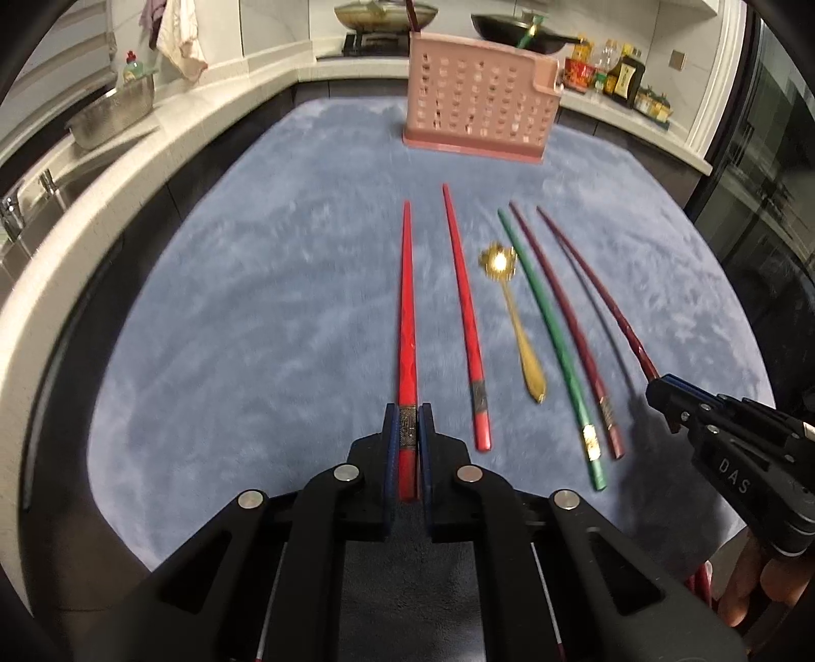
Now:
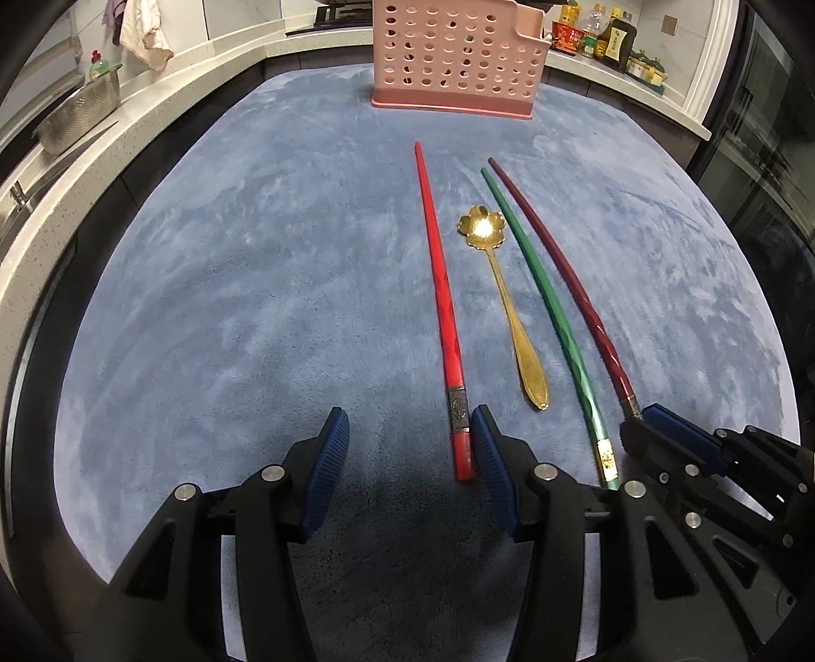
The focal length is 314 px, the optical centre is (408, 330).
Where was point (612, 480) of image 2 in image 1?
[595, 459]
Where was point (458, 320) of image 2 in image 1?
[478, 331]
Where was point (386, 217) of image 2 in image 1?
[421, 247]
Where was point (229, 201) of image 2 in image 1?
[283, 220]
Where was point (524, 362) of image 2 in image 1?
[528, 366]
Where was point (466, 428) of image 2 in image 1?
[485, 410]
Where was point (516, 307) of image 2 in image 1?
[523, 325]
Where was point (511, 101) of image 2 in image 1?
[525, 147]
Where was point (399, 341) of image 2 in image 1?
[434, 345]
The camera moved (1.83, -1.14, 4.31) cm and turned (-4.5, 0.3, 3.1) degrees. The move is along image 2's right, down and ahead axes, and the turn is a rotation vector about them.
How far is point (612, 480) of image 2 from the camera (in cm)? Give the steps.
Same point in image 1: (595, 459)
Lens distortion: too large to triangulate
Depth by eye ≈ 10.9 cm
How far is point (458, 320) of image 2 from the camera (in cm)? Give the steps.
Same point in image 1: (478, 331)
Lens distortion: small
Corrected for the turn = (478, 331) rotated by (4.5, -0.3, -3.1) degrees = (476, 303)
Shift in x = 476 - 458 = 18 px
Pixels from centre = 476 - 408 = 68 px
Depth = (focal length × move right - pixels from centre × move ahead) / shift = (314 × 1.83 - 68 × 4.31) / 18 = (574.62 - 293.08) / 18 = 281.54 / 18 = 15.6 cm
